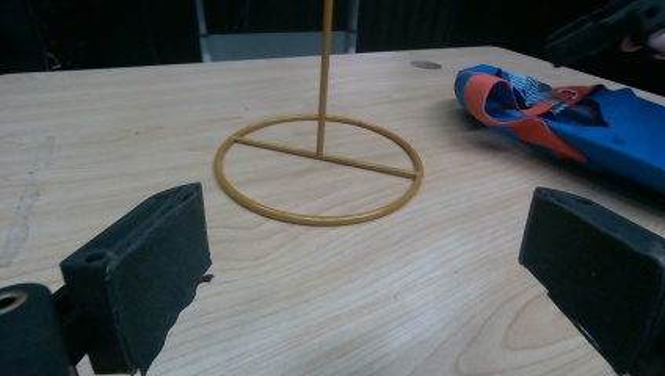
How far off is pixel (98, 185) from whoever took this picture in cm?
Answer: 22.5 centimetres
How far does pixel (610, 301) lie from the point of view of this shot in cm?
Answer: 6.8 centimetres
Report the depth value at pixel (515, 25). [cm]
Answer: 137.1 centimetres
